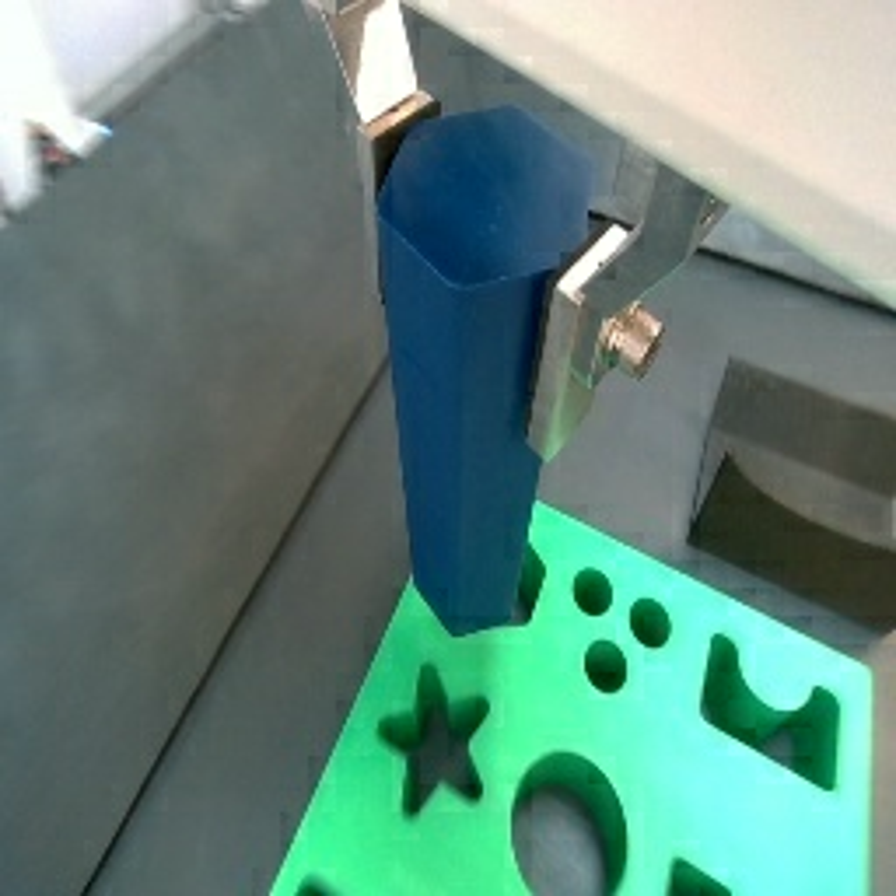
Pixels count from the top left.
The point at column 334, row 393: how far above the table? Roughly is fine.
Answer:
~2 cm
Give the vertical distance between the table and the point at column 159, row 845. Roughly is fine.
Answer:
~0 cm
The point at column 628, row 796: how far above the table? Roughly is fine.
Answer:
~5 cm
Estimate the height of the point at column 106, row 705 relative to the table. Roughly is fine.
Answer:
~4 cm
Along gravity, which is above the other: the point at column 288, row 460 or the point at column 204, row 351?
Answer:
the point at column 204, row 351
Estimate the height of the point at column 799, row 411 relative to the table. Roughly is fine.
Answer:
~3 cm
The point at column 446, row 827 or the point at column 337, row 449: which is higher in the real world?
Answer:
the point at column 446, row 827
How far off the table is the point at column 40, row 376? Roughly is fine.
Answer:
~12 cm
